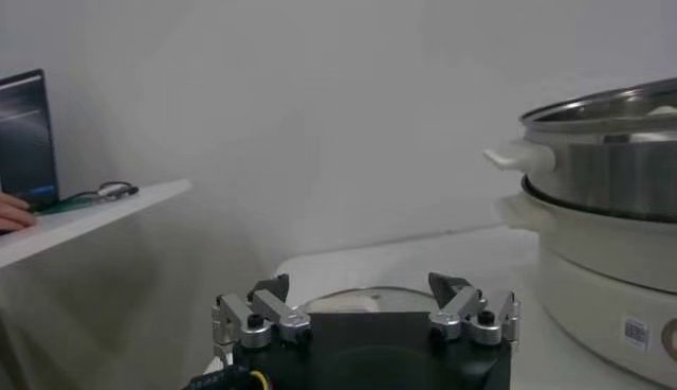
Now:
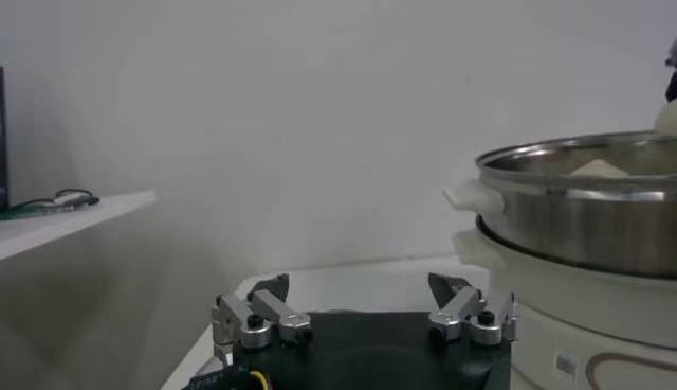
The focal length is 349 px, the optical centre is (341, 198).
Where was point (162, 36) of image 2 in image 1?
[185, 24]
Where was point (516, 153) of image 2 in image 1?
[563, 109]
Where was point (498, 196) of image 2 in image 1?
[548, 151]
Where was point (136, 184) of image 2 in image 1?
[172, 174]
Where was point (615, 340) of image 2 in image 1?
out of view
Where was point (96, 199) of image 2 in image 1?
[136, 189]
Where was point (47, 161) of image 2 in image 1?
[89, 157]
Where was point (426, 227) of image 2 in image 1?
[464, 200]
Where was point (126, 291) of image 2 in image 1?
[170, 279]
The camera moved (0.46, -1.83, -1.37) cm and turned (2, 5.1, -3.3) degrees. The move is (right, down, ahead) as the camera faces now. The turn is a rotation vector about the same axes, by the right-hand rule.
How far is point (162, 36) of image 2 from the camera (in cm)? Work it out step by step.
In image 1: (185, 24)
Lens distortion: small
Corrected for the turn = (185, 24) rotated by (-2, -5.1, 3.3) degrees = (160, 22)
Disparity in y = 22 - 36 = -14 px
Pixels from centre = 22 - 198 = -176 px
Depth = (focal length * move down - pixels from centre * move ahead) / disparity = (349 * (-1.83) - (-176) * (-1.37)) / (-14) = (-638.67 - 241.12) / (-14) = -879.79 / (-14) = 62.8 cm
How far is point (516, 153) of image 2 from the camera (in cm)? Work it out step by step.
In image 1: (563, 109)
Lens distortion: small
Corrected for the turn = (563, 109) rotated by (-2, -5.1, 3.3) degrees = (524, 137)
Disparity in y = 137 - 153 = -16 px
Pixels from centre = 137 - 198 = -61 px
Depth = (focal length * move down - pixels from centre * move ahead) / disparity = (349 * (-1.83) - (-61) * (-1.37)) / (-16) = (-638.67 - 83.57) / (-16) = -722.24 / (-16) = 45.1 cm
